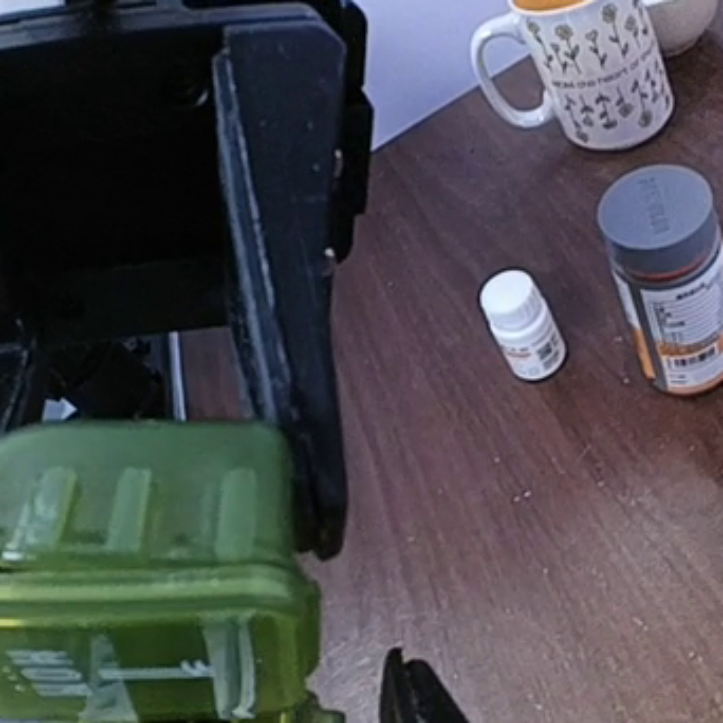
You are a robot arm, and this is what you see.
After a quarter turn clockwise of the image, which of the flowered mug or the small white bottle at (518, 313) lies closer to the left edge?
Answer: The small white bottle
Would it be wrong to say the small white bottle at (518, 313) is in the right half of the picture?
Answer: No
Where would you grab the flowered mug, its right or left side, to pull it out toward the nearest side edge of the image?
Answer: Right
